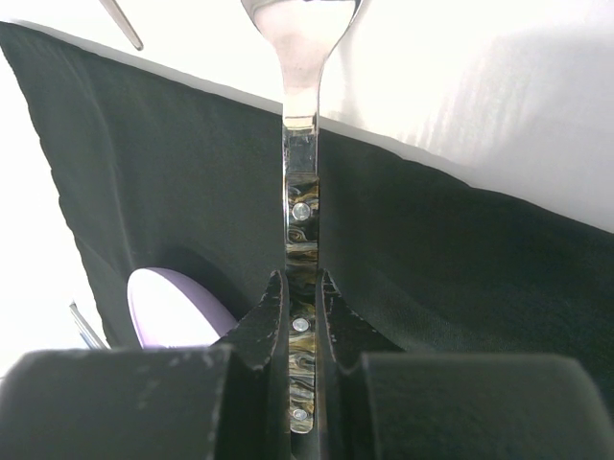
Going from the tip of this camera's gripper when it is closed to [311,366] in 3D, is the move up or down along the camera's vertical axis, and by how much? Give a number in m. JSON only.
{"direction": "down", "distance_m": 0.035}

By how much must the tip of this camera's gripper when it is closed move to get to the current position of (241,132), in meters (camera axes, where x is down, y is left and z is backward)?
(-0.066, 0.030, -0.027)

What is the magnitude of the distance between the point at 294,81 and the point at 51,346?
978 mm

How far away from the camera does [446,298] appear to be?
0.13m

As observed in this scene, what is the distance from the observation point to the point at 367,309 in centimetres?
16.0

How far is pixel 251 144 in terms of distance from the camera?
174 millimetres

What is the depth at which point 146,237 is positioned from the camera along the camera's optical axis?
1.042 feet

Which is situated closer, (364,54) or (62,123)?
(364,54)

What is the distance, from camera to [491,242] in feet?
0.37

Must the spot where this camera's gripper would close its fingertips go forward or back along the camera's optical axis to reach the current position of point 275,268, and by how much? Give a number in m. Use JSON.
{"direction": "forward", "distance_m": 0.048}

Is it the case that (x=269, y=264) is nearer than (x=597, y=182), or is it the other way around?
(x=597, y=182)

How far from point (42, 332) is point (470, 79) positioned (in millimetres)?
986

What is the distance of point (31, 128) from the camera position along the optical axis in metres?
0.47

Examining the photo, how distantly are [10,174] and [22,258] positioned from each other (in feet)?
0.53

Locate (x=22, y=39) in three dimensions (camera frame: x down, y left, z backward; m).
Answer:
(-0.191, 0.280, -0.364)

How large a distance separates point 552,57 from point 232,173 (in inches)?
5.69

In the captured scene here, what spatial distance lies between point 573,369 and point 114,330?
2.048 ft

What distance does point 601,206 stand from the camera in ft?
0.29

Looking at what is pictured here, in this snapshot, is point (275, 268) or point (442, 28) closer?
point (442, 28)

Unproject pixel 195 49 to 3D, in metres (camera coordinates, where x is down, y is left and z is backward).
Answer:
(-0.091, 0.055, -0.182)

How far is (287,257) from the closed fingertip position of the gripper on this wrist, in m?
0.02

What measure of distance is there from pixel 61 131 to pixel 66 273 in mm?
405

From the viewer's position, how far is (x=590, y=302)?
0.10 meters

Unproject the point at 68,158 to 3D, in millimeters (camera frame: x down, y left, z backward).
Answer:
(-82, 256, -397)

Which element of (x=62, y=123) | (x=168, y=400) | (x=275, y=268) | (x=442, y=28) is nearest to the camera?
(x=168, y=400)

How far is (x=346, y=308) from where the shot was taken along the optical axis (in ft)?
0.34

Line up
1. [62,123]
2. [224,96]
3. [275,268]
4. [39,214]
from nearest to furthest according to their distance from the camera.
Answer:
[224,96]
[275,268]
[62,123]
[39,214]
